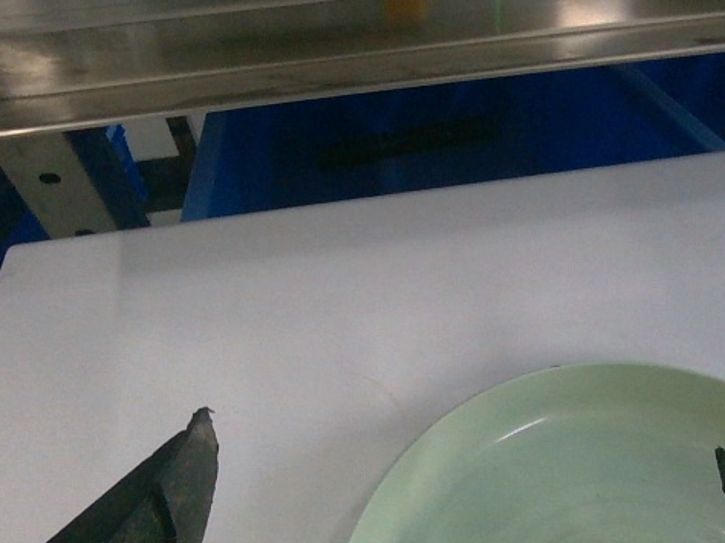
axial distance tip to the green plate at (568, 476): 7 centimeters
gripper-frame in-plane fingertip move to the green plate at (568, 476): right 4 centimeters and down 8 centimeters
